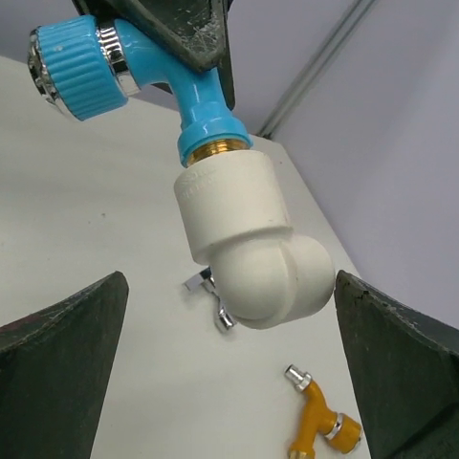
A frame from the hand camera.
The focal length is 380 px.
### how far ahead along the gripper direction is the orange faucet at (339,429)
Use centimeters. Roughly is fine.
around 2 centimeters

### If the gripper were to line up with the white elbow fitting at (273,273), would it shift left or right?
right

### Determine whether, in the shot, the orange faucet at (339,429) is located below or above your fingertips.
below

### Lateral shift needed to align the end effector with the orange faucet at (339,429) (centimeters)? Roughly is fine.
right: 12 centimeters

